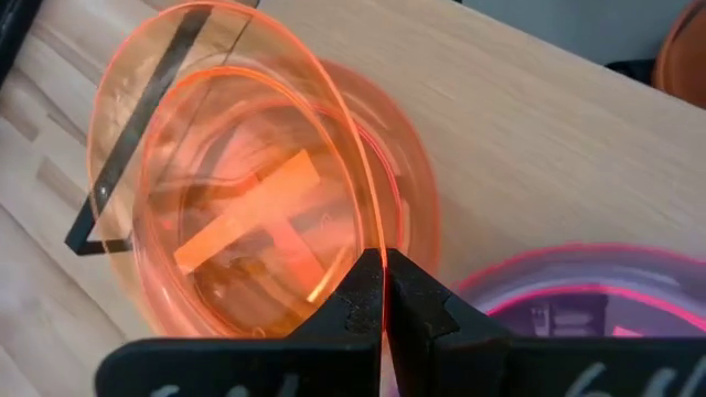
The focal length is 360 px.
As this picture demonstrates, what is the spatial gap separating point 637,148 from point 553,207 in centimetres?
3.8

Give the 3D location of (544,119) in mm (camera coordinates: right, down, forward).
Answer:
(82, -35, 150)

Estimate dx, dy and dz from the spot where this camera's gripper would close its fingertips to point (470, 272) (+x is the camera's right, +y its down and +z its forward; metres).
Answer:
(0.041, 0.012, 0.045)

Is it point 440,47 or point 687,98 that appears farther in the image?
point 687,98

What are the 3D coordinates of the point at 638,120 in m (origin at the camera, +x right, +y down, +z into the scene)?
(0.114, -0.032, 0.141)

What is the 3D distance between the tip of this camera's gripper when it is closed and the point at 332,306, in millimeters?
42

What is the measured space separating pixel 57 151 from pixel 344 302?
52.8 centimetres

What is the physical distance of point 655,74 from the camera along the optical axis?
857mm

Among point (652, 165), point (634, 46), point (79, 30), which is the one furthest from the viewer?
point (634, 46)

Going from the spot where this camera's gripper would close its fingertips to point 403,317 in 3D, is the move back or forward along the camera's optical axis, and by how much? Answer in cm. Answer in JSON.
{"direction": "back", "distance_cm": 3.2}

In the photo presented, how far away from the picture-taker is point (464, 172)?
6.20 inches

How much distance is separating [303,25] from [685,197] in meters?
0.183

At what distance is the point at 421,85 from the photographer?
0.542 feet

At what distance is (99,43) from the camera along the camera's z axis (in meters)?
0.434

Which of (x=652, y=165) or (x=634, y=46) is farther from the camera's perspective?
(x=634, y=46)

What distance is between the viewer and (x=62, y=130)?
443mm

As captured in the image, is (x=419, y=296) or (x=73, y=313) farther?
(x=73, y=313)

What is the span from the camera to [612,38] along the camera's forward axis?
1022mm

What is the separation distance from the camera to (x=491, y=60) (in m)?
0.157

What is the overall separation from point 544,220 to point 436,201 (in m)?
0.045

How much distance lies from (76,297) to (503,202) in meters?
0.483

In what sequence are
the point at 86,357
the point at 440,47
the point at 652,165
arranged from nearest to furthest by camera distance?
1. the point at 652,165
2. the point at 440,47
3. the point at 86,357

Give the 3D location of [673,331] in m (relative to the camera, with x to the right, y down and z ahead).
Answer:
(0.115, 0.046, 0.126)

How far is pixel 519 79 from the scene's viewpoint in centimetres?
15.4

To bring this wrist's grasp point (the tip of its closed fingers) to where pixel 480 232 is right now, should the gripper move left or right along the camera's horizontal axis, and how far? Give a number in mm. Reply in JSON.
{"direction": "right", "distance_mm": 45}

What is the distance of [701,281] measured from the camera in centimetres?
12.6

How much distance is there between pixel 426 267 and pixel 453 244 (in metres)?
0.016
